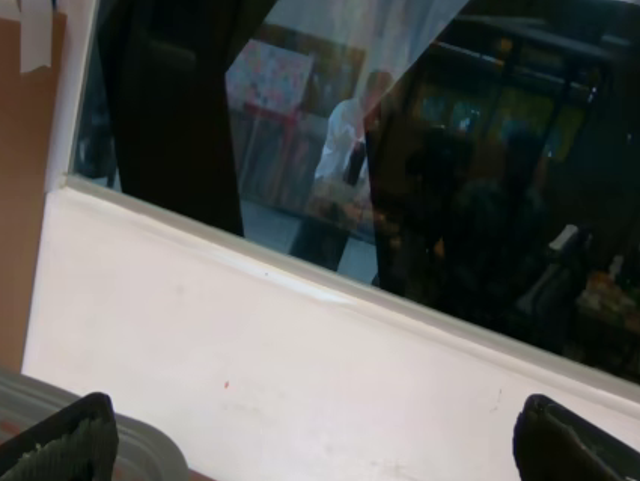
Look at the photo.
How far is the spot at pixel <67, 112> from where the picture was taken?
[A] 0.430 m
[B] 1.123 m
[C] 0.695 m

C

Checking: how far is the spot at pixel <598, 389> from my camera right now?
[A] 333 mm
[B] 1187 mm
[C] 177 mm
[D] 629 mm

D

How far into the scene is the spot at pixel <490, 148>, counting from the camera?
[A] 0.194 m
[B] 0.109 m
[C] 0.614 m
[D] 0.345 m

C

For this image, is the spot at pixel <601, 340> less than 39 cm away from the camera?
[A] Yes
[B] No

B

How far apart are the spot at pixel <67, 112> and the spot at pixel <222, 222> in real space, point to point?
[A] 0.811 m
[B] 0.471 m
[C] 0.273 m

C

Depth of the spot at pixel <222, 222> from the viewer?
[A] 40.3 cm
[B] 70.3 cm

B

